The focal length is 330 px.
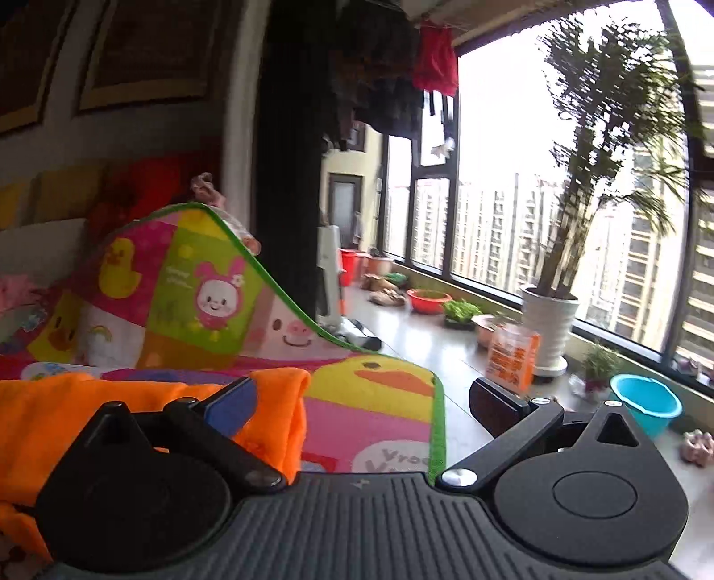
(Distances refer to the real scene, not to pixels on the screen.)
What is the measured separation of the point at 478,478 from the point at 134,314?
0.561 meters

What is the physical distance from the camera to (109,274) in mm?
443

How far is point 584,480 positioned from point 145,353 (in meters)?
0.568

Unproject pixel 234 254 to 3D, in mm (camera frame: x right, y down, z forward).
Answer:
(-210, -80, 506)

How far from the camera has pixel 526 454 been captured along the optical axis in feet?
0.203

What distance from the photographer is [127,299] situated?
448 millimetres

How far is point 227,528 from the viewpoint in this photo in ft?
0.136

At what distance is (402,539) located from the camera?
42mm

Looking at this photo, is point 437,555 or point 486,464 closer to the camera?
point 437,555

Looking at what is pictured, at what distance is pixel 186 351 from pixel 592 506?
539 millimetres

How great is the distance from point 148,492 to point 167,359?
49.9 cm

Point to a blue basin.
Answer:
[645,408]

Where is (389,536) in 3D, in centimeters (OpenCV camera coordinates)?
(0.4, 3.7, 4.3)

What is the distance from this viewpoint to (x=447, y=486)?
0.177 feet

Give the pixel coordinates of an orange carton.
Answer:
[513,357]

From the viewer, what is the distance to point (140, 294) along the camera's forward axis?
45.4cm

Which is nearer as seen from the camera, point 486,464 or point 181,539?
point 181,539

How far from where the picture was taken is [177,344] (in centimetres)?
46.6

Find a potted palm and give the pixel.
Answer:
(549, 321)
